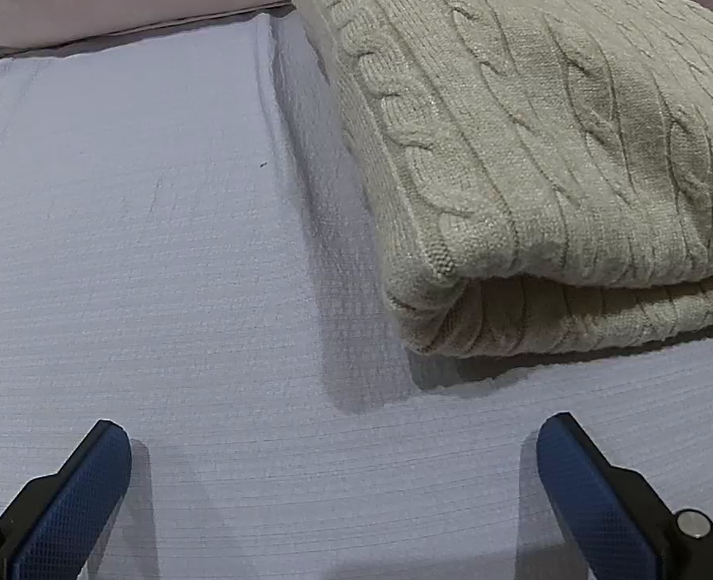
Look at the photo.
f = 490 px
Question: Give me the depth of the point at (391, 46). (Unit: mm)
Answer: about 97 millimetres

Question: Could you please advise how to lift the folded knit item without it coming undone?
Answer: Grip all the layers together gently.

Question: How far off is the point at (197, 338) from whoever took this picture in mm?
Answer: about 126 millimetres

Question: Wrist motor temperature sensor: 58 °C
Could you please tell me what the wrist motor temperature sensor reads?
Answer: The wrist motor temperature sensor reads 58 °C.

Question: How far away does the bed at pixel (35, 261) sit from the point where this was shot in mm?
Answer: about 142 millimetres

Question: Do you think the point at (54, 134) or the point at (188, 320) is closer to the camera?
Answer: the point at (188, 320)

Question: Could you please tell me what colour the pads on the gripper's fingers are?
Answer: The pads on the gripper's fingers are dark blue.

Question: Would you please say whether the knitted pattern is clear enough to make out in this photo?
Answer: Yes, it is clearly visible.

